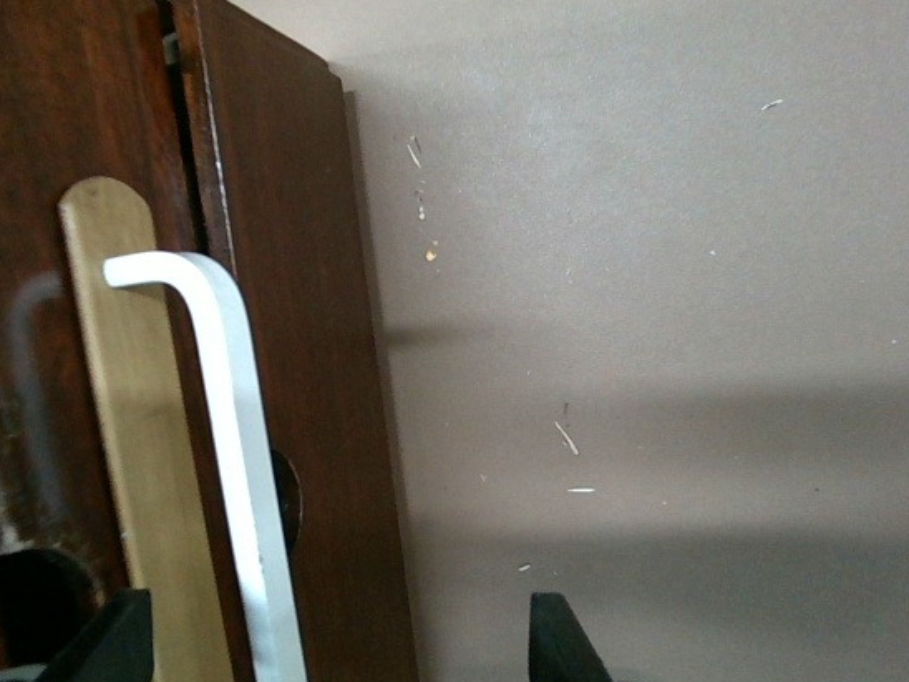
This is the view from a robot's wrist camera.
| planar TCP move to the white handle | 3.1 centimeters left, 7.9 centimeters up |
